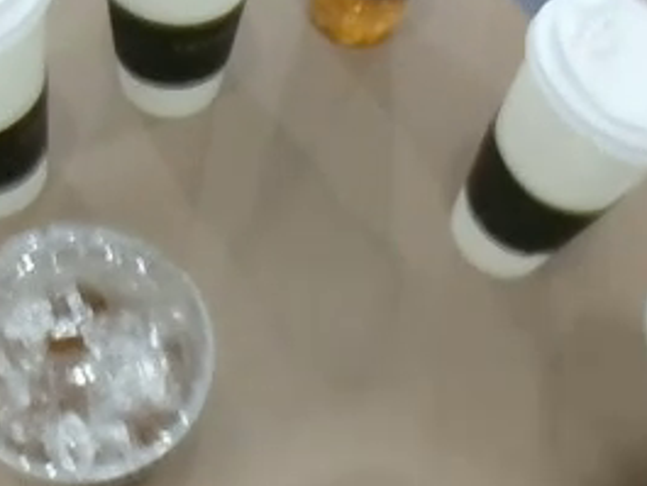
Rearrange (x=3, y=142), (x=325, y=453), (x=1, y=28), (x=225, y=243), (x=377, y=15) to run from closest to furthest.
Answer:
(x=1, y=28) → (x=3, y=142) → (x=325, y=453) → (x=225, y=243) → (x=377, y=15)

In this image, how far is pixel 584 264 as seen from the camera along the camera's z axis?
0.52 meters

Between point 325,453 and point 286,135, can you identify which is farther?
point 286,135

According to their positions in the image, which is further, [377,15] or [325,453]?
[377,15]

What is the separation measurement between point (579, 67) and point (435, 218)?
169 mm

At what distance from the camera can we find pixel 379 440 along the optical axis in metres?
0.44

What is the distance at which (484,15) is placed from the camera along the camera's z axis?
59.8 cm

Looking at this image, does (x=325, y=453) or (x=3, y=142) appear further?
(x=325, y=453)

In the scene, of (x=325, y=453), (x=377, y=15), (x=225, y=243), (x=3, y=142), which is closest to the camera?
(x=3, y=142)

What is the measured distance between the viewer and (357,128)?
0.53 metres

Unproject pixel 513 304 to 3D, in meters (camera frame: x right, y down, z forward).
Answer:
(0.109, 0.033, 0.496)

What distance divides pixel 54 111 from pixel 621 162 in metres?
0.31

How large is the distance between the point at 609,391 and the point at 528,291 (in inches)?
2.89

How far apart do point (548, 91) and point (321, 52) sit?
217 mm

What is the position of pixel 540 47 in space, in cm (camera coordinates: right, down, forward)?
(9.4, -8.5, 36.9)

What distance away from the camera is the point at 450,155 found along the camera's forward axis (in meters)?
0.53

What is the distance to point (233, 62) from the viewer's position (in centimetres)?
53.6

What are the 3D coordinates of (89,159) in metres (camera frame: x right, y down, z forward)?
(-0.130, -0.049, 0.485)

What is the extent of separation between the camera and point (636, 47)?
1.220 ft

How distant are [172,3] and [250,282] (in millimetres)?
152

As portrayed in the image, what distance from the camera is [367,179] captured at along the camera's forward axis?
20.23 inches

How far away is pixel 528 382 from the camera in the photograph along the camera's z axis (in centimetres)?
47.5

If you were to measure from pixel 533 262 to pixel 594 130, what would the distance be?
5.30 inches
